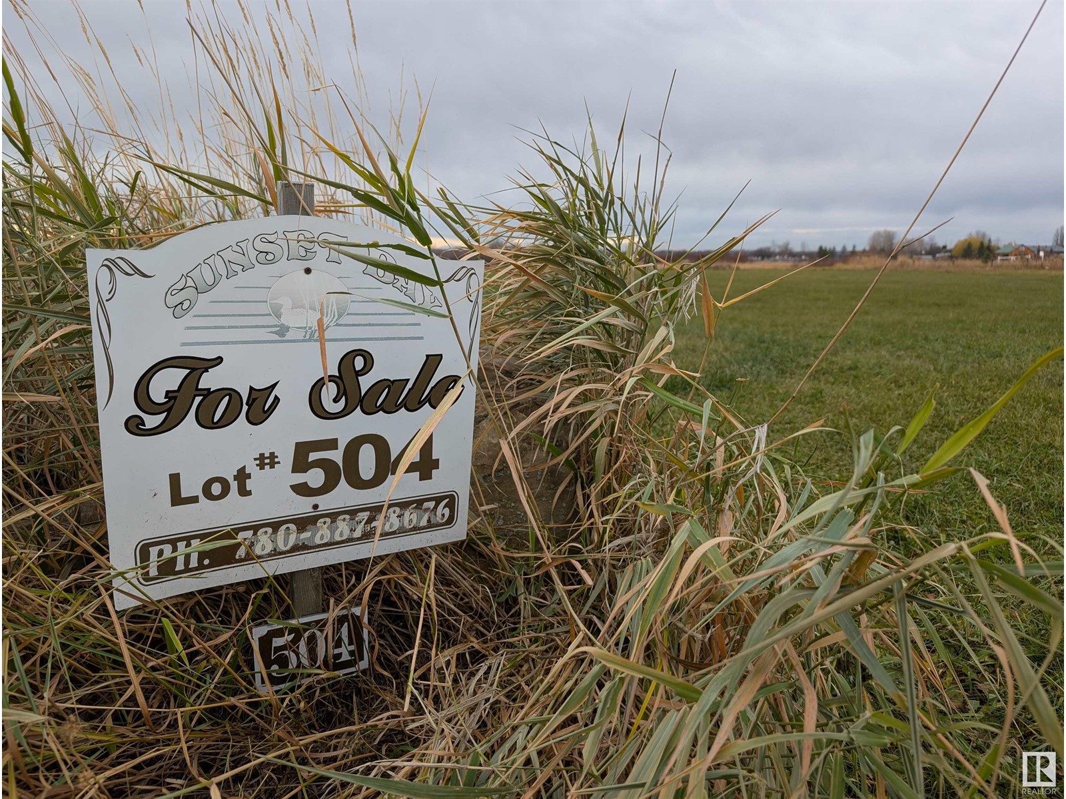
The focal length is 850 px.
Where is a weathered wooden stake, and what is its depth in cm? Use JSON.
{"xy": [303, 578], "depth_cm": 133.4}
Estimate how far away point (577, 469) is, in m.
1.482
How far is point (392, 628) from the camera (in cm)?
141.6
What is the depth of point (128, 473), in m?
1.163
